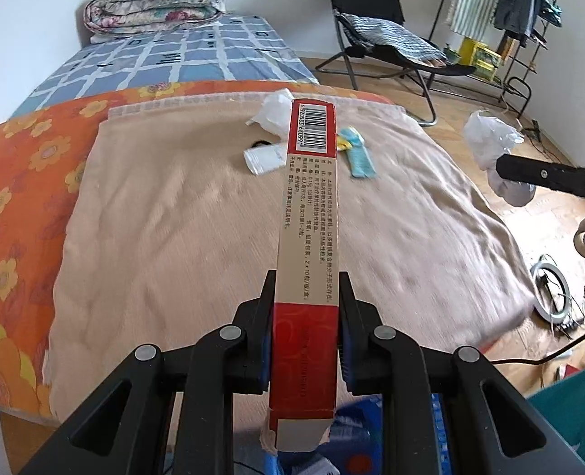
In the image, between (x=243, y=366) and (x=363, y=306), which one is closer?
(x=243, y=366)

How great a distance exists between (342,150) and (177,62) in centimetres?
65.5

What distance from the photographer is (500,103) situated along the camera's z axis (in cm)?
199.8

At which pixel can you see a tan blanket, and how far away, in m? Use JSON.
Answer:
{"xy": [196, 231], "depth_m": 0.299}

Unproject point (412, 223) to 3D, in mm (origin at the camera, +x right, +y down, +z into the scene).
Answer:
(167, -18, 365)

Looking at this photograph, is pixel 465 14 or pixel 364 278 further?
pixel 465 14

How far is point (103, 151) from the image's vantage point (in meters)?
0.35

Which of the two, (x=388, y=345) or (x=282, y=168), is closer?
(x=388, y=345)

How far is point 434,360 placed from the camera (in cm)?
7.1

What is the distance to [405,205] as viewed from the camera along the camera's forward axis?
0.38 m

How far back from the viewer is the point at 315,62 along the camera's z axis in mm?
1616

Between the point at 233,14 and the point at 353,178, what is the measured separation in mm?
1644

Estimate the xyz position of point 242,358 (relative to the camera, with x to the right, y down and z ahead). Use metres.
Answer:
(-0.015, 0.035, 0.075)

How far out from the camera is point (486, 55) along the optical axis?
1.39m

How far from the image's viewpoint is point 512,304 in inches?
12.50

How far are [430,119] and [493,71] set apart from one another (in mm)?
1035

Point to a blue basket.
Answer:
(349, 462)

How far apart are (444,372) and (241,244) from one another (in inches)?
10.12

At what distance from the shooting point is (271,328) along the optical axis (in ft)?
0.28
